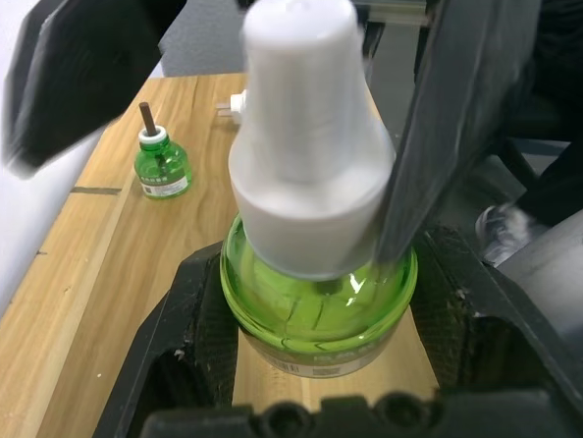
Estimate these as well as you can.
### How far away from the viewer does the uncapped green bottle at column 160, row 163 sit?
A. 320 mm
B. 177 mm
A

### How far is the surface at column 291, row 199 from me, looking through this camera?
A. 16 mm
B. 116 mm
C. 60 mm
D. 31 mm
C

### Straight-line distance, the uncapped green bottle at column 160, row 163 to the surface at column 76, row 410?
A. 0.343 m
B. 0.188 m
B

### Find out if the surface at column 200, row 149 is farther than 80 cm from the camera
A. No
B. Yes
A

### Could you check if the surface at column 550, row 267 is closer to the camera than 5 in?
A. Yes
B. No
B

